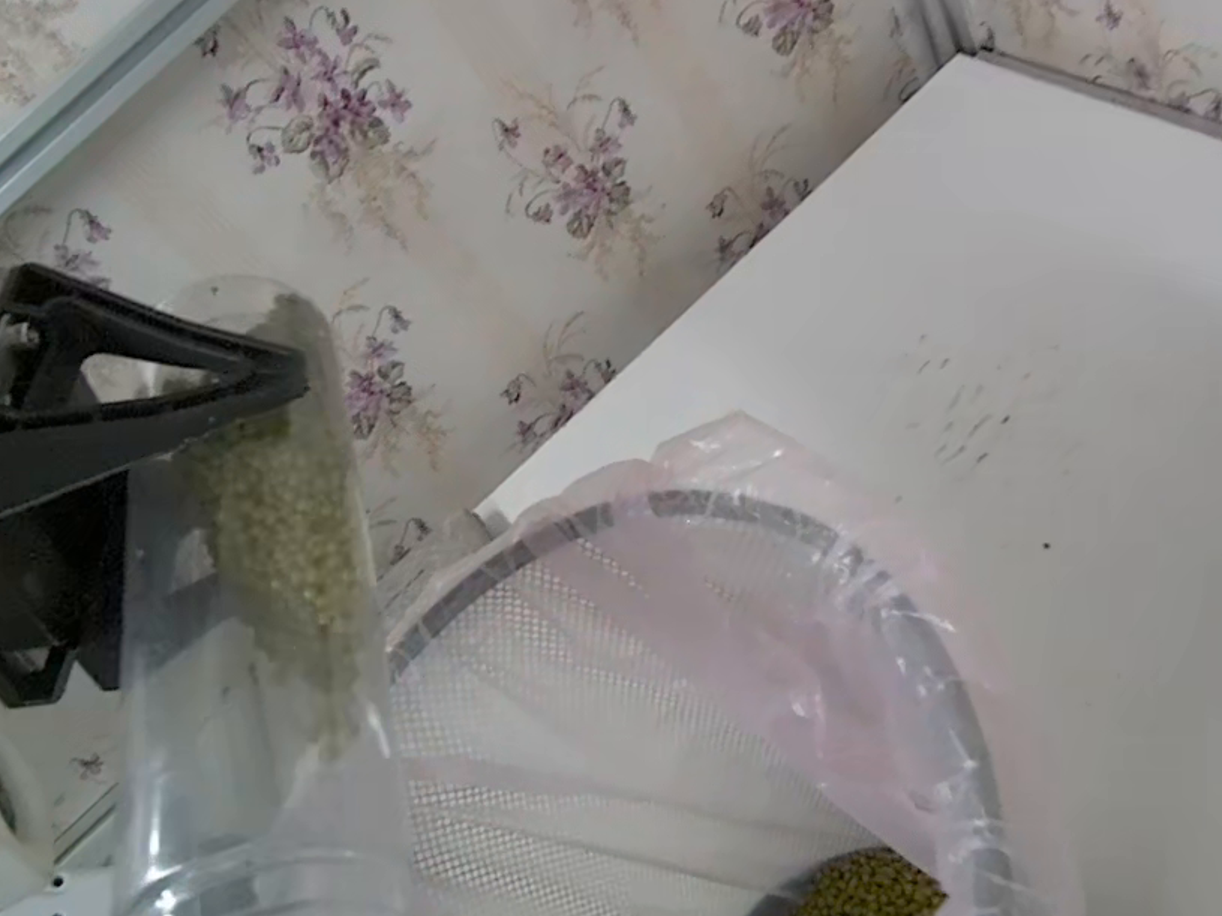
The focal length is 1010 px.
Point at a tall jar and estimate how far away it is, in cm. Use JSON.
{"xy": [264, 850], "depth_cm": 19.7}
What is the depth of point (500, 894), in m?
0.379
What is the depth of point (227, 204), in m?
0.681
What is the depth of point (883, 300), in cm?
72.0
